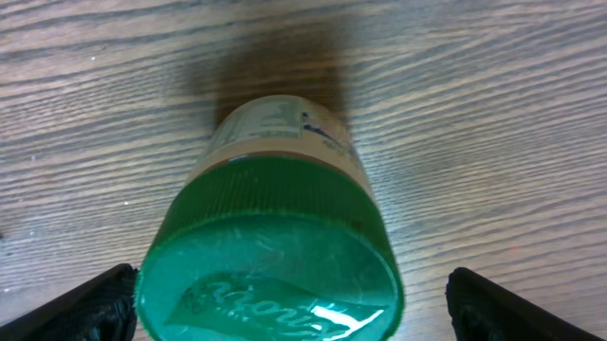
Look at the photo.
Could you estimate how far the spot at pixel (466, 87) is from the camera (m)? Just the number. 0.133
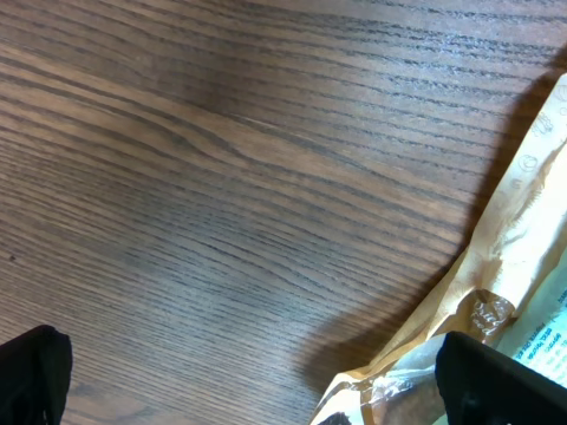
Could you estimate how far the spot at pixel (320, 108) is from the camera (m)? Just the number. 0.145
